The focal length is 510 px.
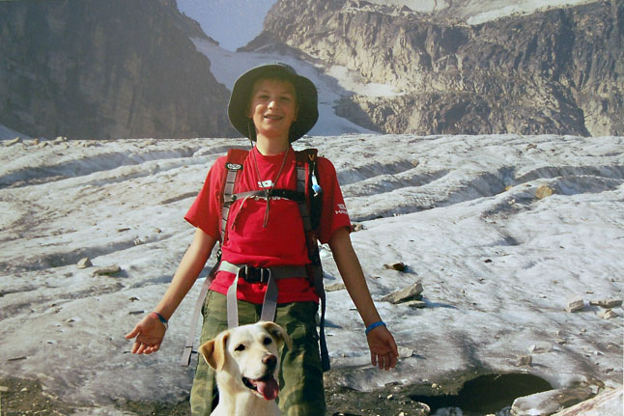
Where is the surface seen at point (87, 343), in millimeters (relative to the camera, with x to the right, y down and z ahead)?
(-2381, 1434, 5355)

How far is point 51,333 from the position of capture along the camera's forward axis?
18.2ft

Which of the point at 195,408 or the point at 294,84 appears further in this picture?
the point at 294,84

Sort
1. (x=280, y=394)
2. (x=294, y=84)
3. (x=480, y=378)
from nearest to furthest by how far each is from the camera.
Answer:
(x=280, y=394) → (x=294, y=84) → (x=480, y=378)

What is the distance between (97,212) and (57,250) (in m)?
4.68

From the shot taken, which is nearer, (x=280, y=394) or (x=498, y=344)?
(x=280, y=394)

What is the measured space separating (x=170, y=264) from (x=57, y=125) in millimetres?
65120

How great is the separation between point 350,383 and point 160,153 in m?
20.7

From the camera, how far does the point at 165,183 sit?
58.5ft

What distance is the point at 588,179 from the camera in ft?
64.7

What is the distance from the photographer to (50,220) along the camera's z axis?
14.6 m

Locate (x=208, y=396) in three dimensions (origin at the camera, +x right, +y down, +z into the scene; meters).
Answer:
(-0.48, 0.86, 2.32)

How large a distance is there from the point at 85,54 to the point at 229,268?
3026 inches

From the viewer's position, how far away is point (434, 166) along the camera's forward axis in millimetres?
22125

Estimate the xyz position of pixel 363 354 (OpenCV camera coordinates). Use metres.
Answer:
(0.56, 1.59, 5.46)

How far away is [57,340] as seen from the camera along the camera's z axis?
5.38 m

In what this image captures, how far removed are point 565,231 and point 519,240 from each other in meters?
1.44

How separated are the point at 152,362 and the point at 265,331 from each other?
329 centimetres

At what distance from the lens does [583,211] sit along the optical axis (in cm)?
1416

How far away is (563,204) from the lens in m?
15.0

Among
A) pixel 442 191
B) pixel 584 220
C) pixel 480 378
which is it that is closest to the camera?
pixel 480 378

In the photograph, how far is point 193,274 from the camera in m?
2.82

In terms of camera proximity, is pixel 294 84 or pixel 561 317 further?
pixel 561 317
